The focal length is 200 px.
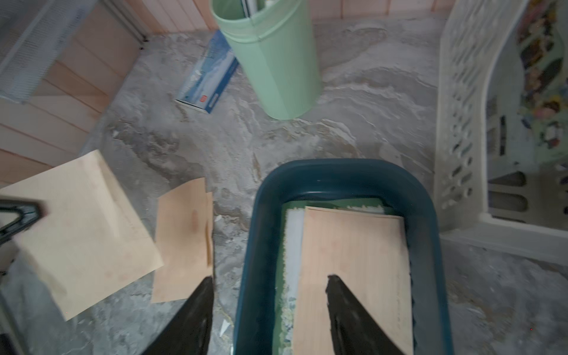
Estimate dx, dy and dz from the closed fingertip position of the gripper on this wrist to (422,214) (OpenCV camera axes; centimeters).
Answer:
(13.1, -1.9, 7.9)

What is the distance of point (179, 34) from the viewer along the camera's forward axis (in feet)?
1.816

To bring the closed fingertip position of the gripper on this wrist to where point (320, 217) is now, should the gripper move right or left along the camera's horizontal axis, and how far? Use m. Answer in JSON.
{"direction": "right", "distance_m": 0.059}

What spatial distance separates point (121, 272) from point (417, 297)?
30.1 centimetres

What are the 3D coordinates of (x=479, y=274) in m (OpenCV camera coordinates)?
(0.198, 0.088, 0.190)

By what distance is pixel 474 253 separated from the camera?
196 mm

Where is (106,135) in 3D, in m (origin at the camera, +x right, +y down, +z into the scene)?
(-0.428, -0.094, 0.512)

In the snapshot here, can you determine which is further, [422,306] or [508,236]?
[422,306]

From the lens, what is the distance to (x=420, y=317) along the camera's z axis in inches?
6.82

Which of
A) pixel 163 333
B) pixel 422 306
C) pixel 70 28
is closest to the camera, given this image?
pixel 163 333

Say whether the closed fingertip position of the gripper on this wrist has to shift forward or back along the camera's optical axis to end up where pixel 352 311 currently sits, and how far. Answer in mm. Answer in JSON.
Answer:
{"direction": "back", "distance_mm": 25}

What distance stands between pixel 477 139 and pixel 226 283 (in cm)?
30.6

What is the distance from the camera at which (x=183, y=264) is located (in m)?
0.302

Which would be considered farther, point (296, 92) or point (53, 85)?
point (53, 85)

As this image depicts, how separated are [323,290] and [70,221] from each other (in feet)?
0.895

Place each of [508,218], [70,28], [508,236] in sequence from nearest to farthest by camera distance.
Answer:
[508,236]
[508,218]
[70,28]

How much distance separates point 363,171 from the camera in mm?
211

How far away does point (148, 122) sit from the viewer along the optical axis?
46.5 cm

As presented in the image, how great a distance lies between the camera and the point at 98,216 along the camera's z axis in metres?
0.208

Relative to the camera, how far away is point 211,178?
34.5 centimetres

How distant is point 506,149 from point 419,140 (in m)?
0.082

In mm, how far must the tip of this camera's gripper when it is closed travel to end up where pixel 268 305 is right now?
158

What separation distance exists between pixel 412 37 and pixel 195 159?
399 millimetres

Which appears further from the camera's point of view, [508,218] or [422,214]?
[508,218]

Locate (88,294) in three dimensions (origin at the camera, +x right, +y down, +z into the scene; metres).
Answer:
(-0.194, 0.118, 0.209)

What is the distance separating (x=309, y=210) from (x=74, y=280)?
263 mm

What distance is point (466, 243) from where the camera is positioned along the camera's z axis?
199 millimetres
